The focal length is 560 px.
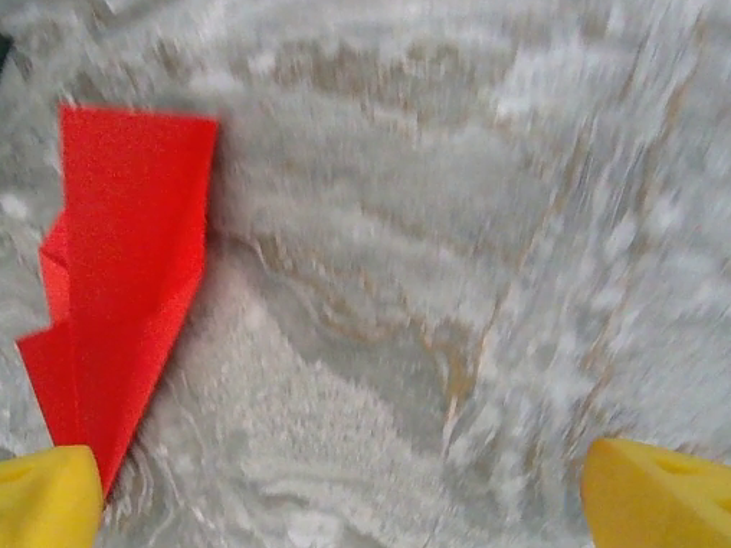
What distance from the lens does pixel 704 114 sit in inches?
8.15

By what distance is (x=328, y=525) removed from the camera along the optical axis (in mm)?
222

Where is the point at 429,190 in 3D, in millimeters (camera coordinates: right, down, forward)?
(27, -35, 239)

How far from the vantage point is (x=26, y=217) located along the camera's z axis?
33.2 centimetres

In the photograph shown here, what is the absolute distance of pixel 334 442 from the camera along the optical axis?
0.751ft

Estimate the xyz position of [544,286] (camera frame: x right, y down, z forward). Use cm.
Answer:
(6.7, 0.5, 21.3)

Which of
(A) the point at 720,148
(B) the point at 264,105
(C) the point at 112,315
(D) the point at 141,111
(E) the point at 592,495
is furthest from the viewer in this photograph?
(D) the point at 141,111

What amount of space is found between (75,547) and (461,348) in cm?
15.7

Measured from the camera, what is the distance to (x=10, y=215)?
0.338 meters

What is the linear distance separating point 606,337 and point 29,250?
312 millimetres

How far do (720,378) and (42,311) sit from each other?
0.321m

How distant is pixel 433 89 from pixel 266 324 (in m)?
0.129

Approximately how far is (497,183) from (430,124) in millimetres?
41

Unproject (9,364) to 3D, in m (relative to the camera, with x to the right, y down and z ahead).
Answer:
(-0.202, 0.052, 0.308)

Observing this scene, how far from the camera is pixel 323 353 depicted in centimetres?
24.0

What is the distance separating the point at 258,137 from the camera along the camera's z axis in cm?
28.0

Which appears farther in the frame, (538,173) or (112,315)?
(112,315)

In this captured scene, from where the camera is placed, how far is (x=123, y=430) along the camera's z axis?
0.836ft

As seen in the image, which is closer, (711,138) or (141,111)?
(711,138)

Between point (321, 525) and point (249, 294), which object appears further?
point (249, 294)

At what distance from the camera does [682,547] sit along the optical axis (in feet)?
0.236

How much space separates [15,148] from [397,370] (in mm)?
298

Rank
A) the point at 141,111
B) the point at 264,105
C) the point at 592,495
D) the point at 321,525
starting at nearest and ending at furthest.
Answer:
the point at 592,495
the point at 321,525
the point at 264,105
the point at 141,111
